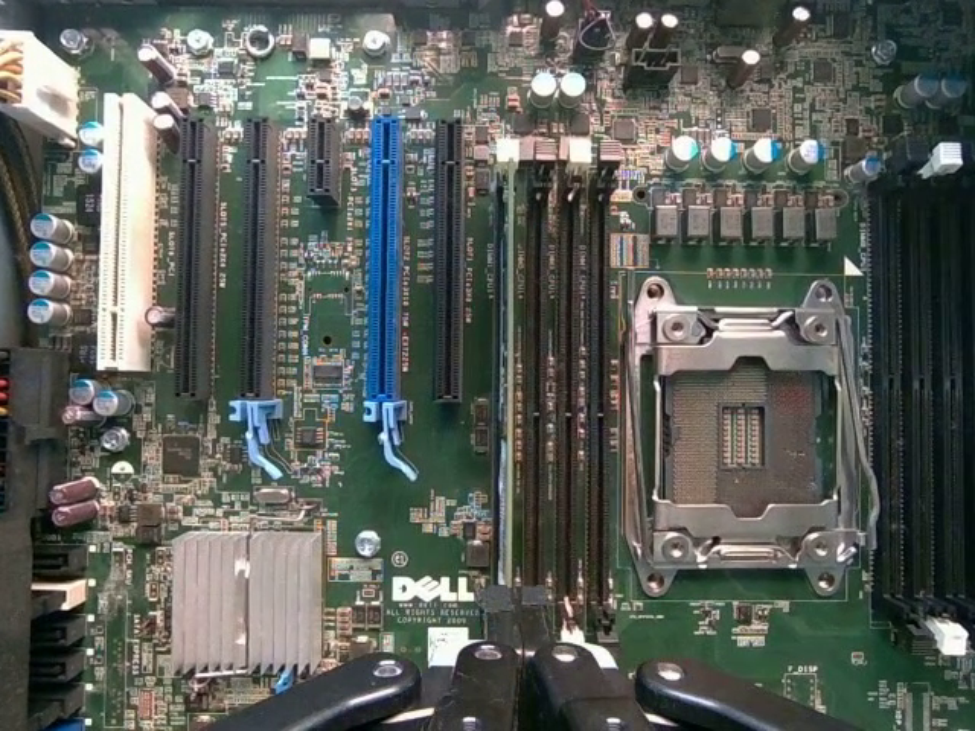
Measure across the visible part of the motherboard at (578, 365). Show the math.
Physical size ≈ 27.2 cm
Edge pixels: (34, 365), (895, 365)
Size in pixels = 895 - 34 = 861 px
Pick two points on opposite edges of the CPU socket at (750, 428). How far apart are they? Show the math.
Physical size ≈ 8.4 cm
Edge pixels: (750, 308), (750, 568)
Size in pixels = 568 - 308 = 260 px
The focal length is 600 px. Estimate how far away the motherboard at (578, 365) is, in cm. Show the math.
Depth = focal length * physical size / size in pixels = 600 * 27.2 / 861 = 19.0 cm
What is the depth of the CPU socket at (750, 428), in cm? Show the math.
Depth = focal length * physical size / size in pixels = 600 * 8.4 / 260 = 19.4 cm
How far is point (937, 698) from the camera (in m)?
0.20
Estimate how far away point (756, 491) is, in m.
0.19
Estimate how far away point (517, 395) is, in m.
0.19
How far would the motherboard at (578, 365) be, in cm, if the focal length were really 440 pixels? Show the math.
Depth = focal length * physical size / size in pixels = 440 * 27.2 / 861 = 13.9 cm
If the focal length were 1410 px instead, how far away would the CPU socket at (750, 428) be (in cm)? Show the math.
Depth = focal length * physical size / size in pixels = 1410 * 8.4 / 260 = 45.6 cm
